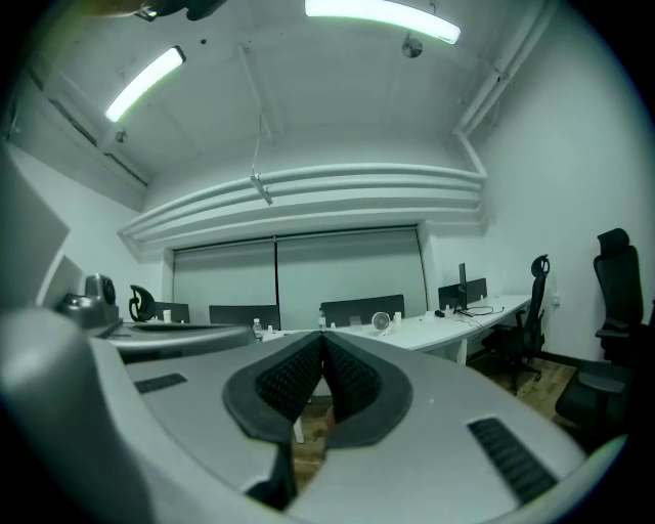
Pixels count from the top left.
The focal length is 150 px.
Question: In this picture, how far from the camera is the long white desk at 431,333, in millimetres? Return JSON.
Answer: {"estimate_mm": 891}

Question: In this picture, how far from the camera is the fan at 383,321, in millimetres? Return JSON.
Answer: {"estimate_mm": 1053}

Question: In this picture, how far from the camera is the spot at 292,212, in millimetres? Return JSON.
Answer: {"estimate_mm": 1633}

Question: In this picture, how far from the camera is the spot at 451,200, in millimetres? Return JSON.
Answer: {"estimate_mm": 1505}

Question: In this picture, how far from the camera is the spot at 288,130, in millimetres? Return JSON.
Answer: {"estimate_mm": 1754}

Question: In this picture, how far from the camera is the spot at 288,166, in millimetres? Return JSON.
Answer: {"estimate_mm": 1645}

